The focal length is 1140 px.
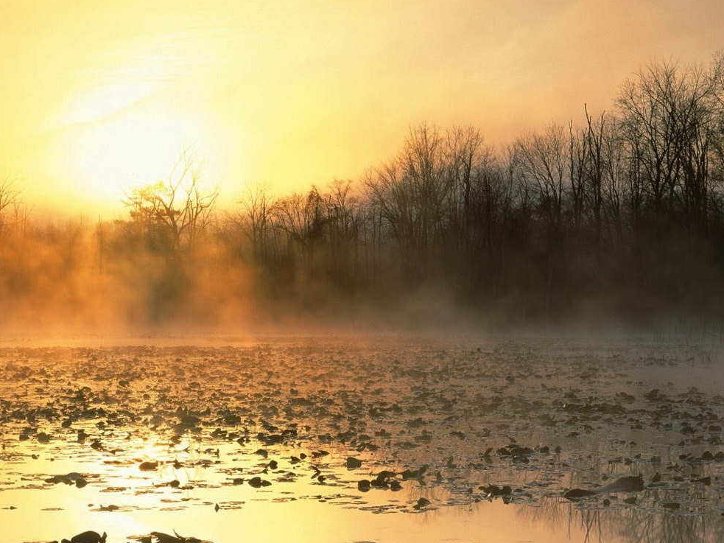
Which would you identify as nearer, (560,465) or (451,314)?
(560,465)

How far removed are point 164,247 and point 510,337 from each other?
2991cm

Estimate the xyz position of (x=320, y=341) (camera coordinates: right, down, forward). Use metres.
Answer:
(-1.62, 2.73, 44.56)

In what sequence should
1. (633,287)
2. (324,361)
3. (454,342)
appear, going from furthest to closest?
1. (633,287)
2. (454,342)
3. (324,361)

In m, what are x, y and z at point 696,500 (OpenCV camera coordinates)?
(2.91, 1.99, 9.63)

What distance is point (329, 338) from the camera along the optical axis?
47.6 metres

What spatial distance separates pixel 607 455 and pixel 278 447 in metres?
3.83

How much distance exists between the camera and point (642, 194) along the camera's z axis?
58808 mm

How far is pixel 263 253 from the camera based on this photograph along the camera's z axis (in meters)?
73.9

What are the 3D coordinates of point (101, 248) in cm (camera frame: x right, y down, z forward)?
(-1606, -137, 7245)

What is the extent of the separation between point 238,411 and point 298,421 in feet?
5.22

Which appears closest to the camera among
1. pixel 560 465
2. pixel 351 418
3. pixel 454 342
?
pixel 560 465

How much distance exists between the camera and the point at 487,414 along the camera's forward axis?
17028mm

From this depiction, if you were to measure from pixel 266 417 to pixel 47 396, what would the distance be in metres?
5.71

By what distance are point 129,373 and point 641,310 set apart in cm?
3252

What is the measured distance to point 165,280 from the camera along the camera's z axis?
66.6 m

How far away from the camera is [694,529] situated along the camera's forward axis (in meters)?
8.49

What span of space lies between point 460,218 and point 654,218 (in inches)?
549

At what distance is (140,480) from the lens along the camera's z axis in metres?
11.2

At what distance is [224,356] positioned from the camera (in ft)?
109

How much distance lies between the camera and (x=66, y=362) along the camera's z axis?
30617mm

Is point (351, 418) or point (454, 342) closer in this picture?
point (351, 418)

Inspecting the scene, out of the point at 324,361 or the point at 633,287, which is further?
the point at 633,287
